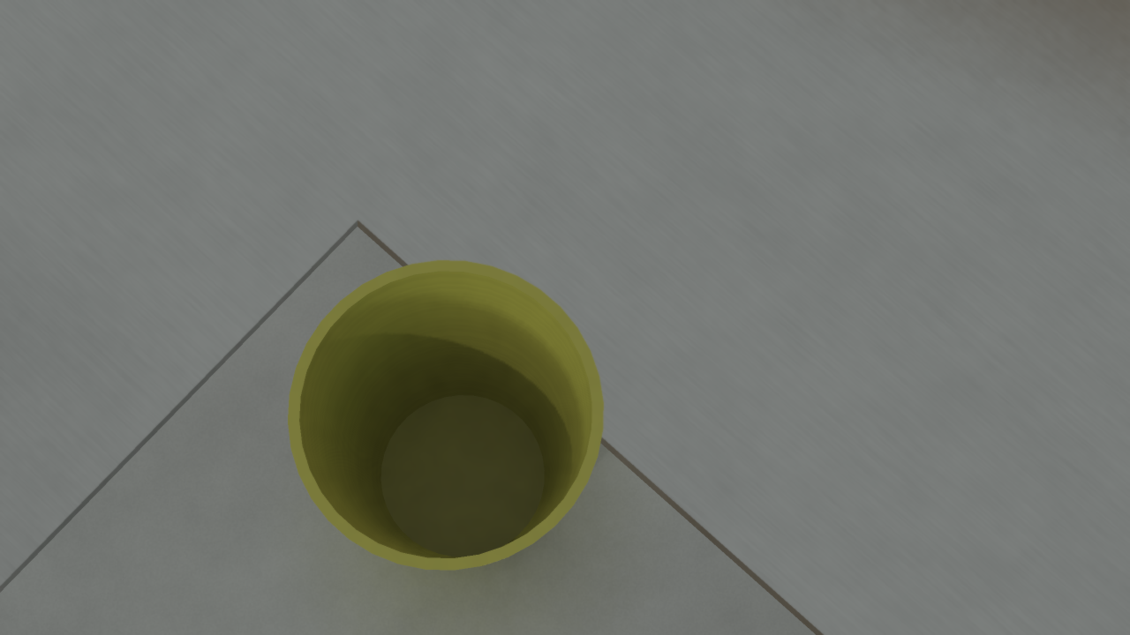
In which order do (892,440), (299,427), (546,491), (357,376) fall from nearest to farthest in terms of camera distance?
(299,427), (357,376), (546,491), (892,440)

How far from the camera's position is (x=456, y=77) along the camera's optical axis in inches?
60.33

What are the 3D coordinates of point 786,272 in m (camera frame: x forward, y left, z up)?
(1.496, -0.178, 0.037)

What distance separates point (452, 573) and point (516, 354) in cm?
8.3

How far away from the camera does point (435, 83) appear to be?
1531 millimetres

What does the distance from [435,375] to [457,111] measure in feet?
3.224

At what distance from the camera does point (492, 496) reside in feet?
1.889

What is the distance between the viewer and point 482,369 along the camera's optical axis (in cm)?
55.7

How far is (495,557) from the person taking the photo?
0.468 meters

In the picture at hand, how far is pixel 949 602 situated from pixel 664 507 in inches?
35.79

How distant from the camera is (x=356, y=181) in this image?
151.0cm

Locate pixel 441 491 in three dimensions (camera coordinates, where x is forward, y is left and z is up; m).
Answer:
(0.576, 0.038, -0.054)

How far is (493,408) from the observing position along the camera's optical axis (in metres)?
0.582

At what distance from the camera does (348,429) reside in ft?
1.739

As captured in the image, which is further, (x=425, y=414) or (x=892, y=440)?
(x=892, y=440)

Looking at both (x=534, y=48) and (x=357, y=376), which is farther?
(x=534, y=48)

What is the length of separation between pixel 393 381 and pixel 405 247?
0.955 metres
